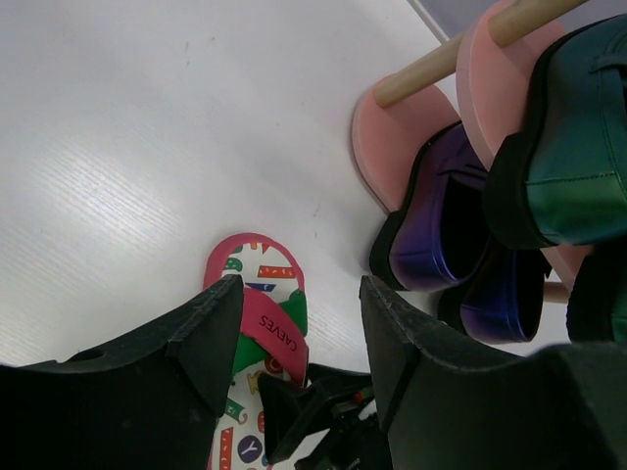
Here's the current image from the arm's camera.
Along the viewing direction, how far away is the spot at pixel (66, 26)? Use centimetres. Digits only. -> 34.5
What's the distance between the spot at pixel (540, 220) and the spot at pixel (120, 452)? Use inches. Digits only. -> 11.4
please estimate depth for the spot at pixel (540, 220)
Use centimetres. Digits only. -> 27.4
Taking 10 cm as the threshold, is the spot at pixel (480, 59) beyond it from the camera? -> Yes
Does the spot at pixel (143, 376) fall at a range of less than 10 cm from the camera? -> Yes
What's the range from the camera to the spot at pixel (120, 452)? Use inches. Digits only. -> 2.6
